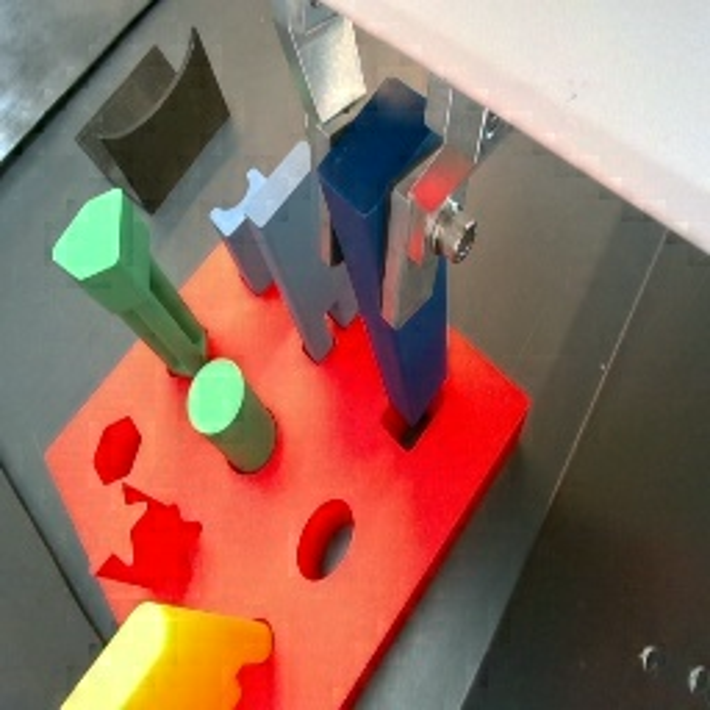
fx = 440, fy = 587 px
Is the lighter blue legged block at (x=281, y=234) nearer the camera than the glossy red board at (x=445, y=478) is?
Yes

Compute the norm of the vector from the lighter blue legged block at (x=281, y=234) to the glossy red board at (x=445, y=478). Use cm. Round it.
13

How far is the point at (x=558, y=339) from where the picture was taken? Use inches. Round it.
12

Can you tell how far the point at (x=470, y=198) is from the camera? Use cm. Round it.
36

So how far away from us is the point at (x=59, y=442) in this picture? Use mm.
301

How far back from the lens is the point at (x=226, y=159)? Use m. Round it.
0.44

